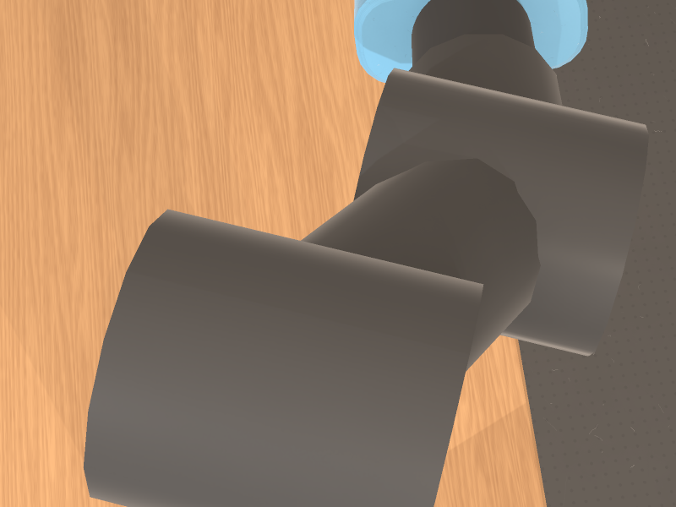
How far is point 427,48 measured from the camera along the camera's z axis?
548 mm

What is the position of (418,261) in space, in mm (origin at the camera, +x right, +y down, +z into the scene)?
(23, 2, 398)

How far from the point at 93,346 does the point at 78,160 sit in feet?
0.399

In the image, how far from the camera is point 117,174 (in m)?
0.849

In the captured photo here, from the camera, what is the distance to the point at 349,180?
2.784ft

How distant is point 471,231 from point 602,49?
1595mm

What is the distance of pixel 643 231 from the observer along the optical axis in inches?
72.85

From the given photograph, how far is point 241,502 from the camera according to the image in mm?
355

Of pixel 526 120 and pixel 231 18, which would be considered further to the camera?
pixel 231 18

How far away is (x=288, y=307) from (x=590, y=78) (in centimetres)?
164.7

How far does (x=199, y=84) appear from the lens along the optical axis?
2.864 ft

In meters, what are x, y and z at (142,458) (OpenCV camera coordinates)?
(-0.050, 0.053, 0.354)

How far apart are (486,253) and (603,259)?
4.8cm

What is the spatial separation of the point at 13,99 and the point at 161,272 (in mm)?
545

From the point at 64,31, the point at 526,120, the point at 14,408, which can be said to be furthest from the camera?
the point at 64,31

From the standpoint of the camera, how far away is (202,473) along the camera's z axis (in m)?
0.353

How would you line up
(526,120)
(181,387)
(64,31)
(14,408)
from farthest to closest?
(64,31)
(14,408)
(526,120)
(181,387)

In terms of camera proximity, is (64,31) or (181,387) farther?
(64,31)

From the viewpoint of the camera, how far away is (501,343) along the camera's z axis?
0.810 metres

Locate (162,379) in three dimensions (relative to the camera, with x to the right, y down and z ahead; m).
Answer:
(-0.044, 0.032, 0.347)

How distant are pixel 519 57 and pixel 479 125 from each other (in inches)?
2.70

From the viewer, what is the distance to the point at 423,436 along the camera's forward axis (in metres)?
0.341
